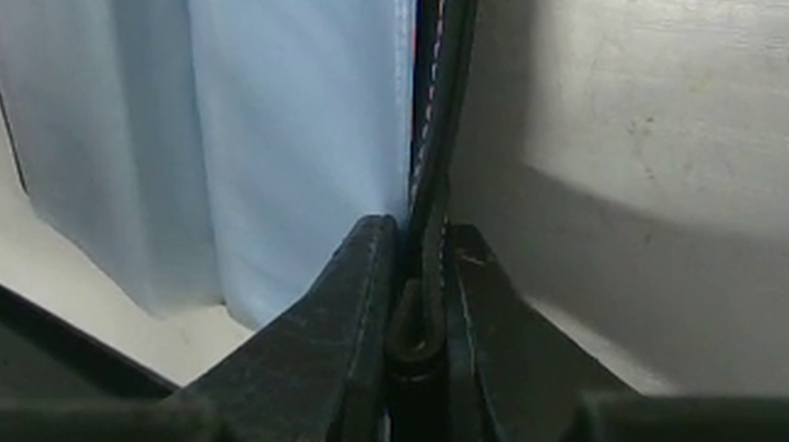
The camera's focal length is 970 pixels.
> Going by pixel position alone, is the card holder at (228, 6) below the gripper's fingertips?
No.
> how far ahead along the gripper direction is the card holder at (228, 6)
Still 37mm.
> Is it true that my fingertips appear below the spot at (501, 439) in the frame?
No.
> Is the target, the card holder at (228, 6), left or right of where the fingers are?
Going by the photo, left.
